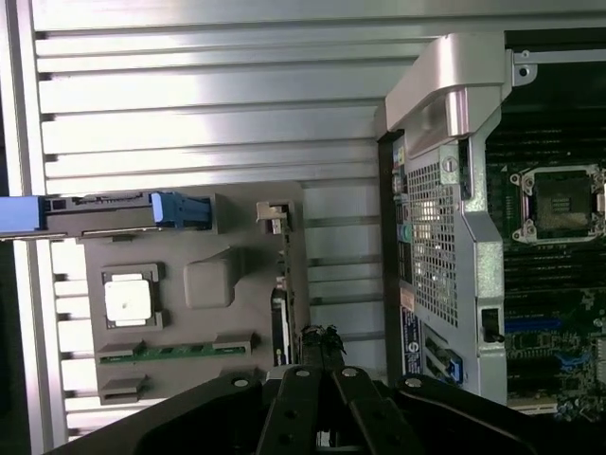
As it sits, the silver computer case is 16.9 centimeters tall.
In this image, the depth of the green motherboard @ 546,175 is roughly 36.1 centimeters.
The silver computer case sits 22.1 centimeters from the camera.
